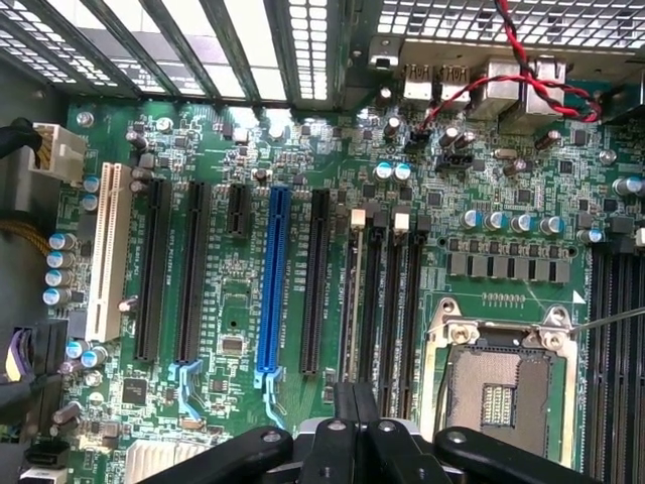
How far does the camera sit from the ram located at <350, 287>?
Approximately 20.0cm.
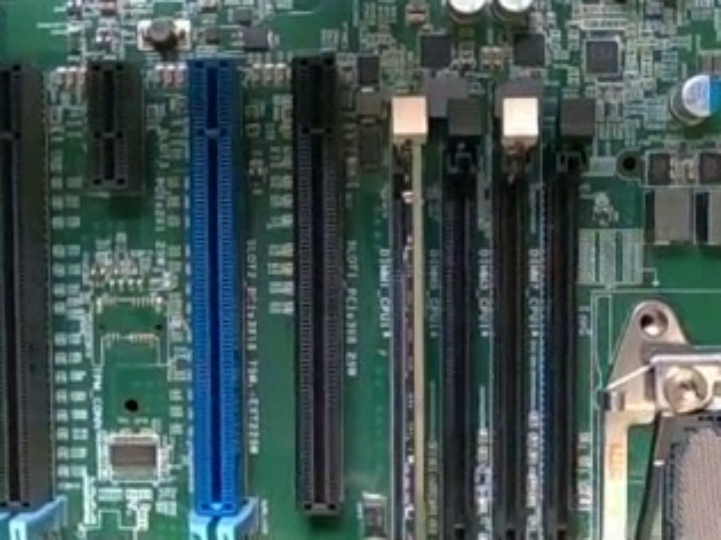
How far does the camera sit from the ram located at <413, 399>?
Approximately 18.2cm.
